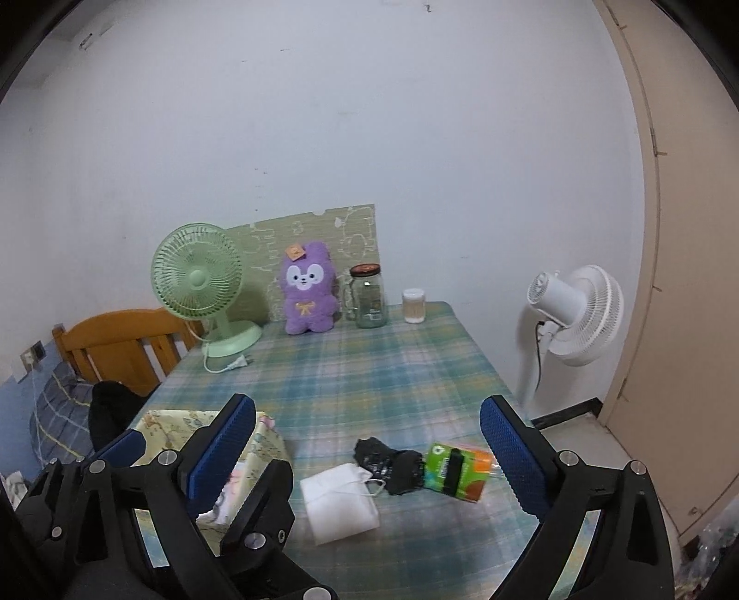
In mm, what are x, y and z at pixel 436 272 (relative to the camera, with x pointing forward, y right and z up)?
(753, 188, 124)

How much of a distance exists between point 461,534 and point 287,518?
0.236m

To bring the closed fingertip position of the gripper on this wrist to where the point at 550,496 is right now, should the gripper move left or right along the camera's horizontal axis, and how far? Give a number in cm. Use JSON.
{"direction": "right", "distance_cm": 4.9}

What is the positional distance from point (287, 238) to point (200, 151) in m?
0.366

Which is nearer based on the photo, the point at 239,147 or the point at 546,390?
the point at 239,147

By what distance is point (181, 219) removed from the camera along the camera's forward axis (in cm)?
64.3

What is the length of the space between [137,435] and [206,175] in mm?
725

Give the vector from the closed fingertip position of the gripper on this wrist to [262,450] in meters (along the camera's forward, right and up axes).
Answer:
(0.128, -0.109, -0.099)

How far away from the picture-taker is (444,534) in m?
0.223

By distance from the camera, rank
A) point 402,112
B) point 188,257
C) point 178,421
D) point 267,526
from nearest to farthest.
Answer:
point 267,526 → point 178,421 → point 188,257 → point 402,112

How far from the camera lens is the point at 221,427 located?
0.084 m

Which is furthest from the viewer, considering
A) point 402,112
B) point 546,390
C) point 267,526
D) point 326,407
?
point 546,390

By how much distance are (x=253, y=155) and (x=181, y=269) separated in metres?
0.343

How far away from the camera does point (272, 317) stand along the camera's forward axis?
2.562ft

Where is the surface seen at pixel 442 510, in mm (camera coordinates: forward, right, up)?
(250, 82, -208)

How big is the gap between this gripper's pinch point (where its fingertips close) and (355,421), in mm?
297

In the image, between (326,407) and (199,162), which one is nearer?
(326,407)

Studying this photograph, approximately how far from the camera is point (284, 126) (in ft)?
1.884

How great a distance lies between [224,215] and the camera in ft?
2.151

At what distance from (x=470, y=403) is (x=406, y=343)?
220mm

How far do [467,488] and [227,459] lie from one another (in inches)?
10.34

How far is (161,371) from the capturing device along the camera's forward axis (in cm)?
82.0

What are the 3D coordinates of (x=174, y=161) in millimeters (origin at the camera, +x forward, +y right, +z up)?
(572, -539, 440)

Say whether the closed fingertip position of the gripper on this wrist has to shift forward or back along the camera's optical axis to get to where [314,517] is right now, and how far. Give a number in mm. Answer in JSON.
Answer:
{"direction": "forward", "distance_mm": 115}

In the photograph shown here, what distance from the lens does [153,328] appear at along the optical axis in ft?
2.404

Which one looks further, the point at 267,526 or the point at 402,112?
the point at 402,112

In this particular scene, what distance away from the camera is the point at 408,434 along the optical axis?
36.6 centimetres
